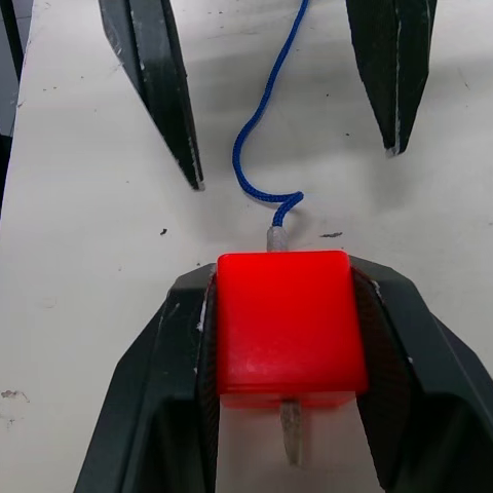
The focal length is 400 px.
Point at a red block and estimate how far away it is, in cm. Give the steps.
Position in the image: (289, 338)
Edges: (290, 251), (292, 398)
Apparent size = sqrt((292 - 290)**2 + (398 - 251)**2) = 147 px
Real size ~ 3.0 cm
Distance = focal length * real size / apparent size = 400 * 3.0 / 147 = 8.2 cm
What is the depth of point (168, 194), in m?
0.13
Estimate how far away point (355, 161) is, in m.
0.13
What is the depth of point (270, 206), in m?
0.13
